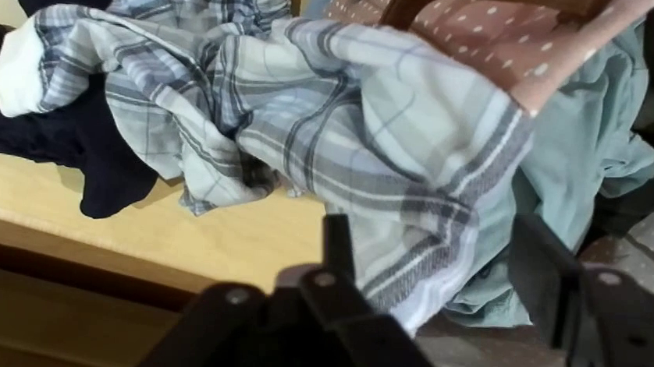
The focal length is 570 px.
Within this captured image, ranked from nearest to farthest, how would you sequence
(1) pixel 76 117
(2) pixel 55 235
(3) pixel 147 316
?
1. (1) pixel 76 117
2. (2) pixel 55 235
3. (3) pixel 147 316

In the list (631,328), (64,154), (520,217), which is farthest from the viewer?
(64,154)

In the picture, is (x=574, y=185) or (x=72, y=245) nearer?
(x=574, y=185)

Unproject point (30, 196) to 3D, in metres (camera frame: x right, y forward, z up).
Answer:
(-0.345, 0.667, -0.016)

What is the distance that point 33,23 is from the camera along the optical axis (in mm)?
504

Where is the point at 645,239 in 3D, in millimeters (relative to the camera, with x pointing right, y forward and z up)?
(305, 545, -54)

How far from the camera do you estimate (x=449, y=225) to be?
194 mm

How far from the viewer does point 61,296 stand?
3.422 feet

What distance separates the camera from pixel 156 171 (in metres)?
0.56

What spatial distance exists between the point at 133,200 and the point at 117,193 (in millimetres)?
25

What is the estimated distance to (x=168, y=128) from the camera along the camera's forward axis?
1.772 ft

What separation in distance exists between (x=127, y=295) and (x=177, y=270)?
1.616 ft

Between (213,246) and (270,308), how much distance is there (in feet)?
1.98

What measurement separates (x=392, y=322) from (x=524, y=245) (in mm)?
68

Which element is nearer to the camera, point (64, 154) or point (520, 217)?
point (520, 217)

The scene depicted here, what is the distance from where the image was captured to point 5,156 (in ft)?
2.13

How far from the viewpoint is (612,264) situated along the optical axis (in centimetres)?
56.9

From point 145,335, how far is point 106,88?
0.63m

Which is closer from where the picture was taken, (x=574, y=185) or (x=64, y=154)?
(x=574, y=185)

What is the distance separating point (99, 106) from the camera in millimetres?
540

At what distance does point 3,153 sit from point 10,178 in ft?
0.13

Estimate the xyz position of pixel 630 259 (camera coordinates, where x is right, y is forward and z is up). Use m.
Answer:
(0.296, 0.556, -0.075)

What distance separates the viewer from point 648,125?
43.8 cm
